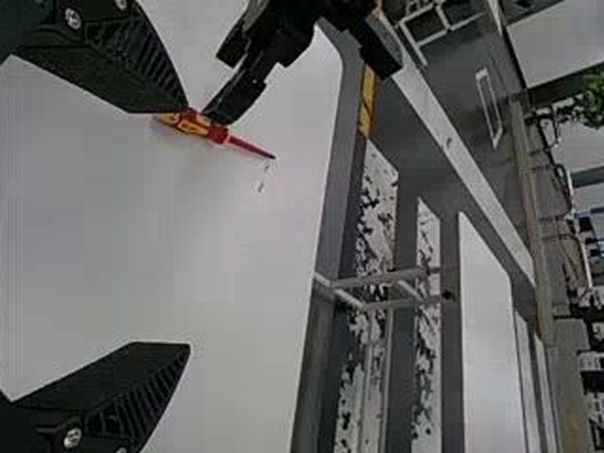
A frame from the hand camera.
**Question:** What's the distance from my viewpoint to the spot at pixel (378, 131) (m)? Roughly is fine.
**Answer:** about 2.69 m

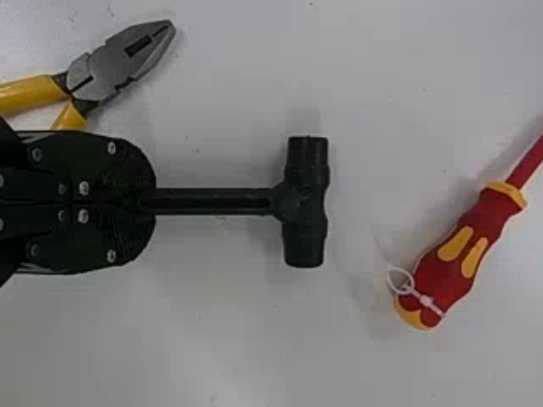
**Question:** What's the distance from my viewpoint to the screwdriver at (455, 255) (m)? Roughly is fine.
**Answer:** about 0.21 m

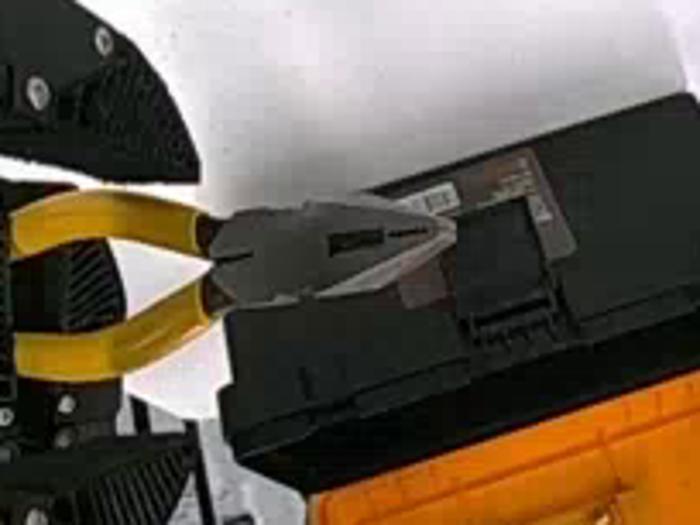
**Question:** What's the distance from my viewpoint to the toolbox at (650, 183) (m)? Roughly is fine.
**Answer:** about 0.44 m

